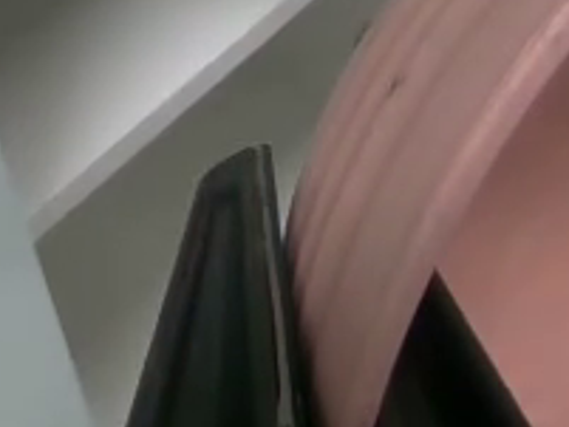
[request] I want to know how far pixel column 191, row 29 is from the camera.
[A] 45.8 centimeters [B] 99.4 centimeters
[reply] [A]
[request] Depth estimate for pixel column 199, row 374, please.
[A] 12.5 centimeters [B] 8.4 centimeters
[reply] [B]
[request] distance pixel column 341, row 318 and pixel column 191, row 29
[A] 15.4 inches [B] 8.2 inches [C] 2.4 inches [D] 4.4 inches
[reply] [A]
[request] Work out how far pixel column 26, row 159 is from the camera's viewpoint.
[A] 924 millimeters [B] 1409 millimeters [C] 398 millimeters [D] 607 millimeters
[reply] [C]
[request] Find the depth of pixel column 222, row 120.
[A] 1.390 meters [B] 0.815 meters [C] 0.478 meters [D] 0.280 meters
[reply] [B]
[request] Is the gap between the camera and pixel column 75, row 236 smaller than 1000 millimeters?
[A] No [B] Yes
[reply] [B]
